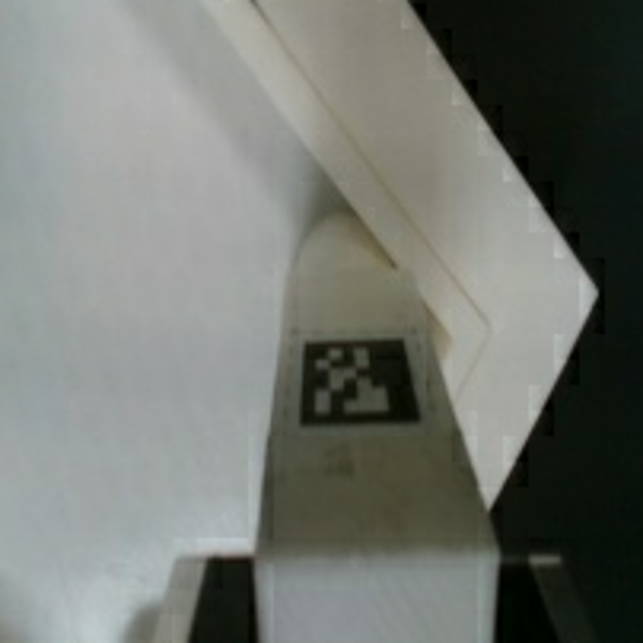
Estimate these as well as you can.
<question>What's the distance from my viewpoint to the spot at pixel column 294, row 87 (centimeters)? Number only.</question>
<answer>11.7</answer>
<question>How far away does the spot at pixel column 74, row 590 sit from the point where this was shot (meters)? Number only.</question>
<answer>0.170</answer>
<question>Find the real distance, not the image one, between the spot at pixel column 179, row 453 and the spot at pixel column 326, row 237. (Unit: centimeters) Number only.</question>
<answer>6.3</answer>
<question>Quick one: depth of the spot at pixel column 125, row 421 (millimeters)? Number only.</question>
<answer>159</answer>
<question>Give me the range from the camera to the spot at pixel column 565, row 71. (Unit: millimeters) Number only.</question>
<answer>147</answer>
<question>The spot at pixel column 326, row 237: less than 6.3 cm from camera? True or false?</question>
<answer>False.</answer>
